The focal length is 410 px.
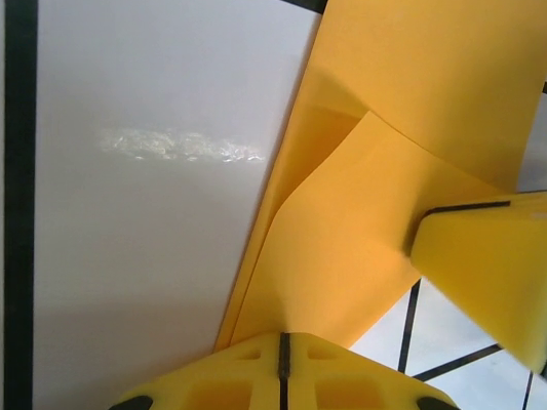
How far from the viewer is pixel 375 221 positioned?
10.4 cm

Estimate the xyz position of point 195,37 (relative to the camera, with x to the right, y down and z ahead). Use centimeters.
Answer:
(-1.4, -2.9, 7.0)

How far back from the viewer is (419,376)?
13.1 centimetres

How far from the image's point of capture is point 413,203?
0.111 m

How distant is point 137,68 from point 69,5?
0.041 feet

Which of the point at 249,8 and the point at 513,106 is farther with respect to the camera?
the point at 513,106

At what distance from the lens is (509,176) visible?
0.138 metres

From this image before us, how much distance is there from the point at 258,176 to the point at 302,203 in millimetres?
13

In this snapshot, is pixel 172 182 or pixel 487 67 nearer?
pixel 172 182

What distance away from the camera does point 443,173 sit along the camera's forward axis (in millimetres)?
116

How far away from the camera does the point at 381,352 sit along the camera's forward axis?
0.117 m

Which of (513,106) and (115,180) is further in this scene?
(513,106)

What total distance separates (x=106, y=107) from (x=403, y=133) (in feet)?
0.237

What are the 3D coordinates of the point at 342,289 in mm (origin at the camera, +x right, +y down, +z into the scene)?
(17, 21, 102)

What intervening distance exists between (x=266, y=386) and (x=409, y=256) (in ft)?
0.212

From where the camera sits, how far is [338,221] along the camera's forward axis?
0.319ft

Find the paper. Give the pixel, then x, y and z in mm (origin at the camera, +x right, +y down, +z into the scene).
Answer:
(393, 140), at (30, -16, 102)

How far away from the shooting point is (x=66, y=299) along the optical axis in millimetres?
67
